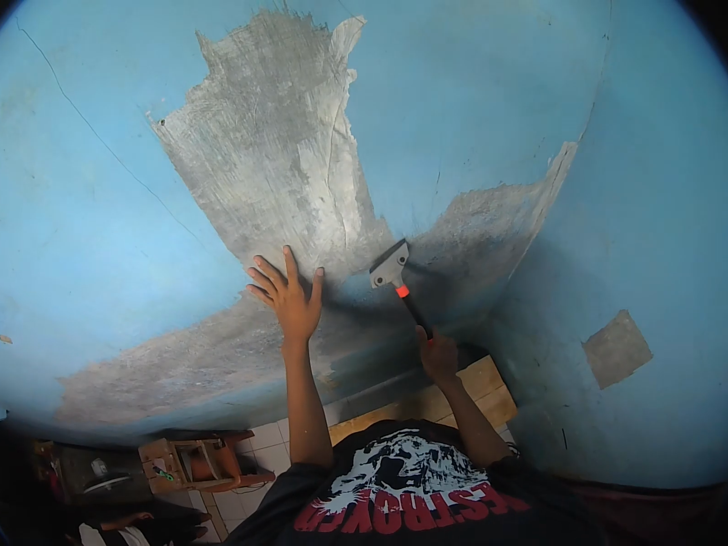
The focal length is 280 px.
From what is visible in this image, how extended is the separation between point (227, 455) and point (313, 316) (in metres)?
1.658

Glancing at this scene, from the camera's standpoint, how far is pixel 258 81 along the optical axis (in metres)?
0.218

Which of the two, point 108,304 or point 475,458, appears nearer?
point 108,304

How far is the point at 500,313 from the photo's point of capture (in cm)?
129.4

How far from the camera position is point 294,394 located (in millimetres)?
437

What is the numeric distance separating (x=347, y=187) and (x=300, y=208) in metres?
0.075

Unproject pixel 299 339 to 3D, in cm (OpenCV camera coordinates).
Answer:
(-11.1, 11.4, 46.6)

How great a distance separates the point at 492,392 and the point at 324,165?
5.099ft

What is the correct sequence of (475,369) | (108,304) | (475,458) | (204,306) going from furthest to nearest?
(475,369) → (204,306) → (475,458) → (108,304)

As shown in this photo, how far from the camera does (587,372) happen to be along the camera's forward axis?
766 mm

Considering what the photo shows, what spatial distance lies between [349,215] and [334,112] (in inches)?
7.19

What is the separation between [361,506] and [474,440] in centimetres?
29.3

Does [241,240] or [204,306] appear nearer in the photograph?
[241,240]

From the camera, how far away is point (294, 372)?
452 millimetres

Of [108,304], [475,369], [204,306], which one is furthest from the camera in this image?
[475,369]

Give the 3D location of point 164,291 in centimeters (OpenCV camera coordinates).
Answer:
(-33.5, 2.9, 38.5)

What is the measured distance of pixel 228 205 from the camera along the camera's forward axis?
32.7 centimetres

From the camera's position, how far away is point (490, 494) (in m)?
0.231

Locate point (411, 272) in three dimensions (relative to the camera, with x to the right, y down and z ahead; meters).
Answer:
(0.119, -0.002, 0.693)

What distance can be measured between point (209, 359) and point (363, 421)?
1.037m

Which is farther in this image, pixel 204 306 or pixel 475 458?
pixel 204 306

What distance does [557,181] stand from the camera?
602 mm

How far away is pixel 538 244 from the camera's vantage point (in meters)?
0.854
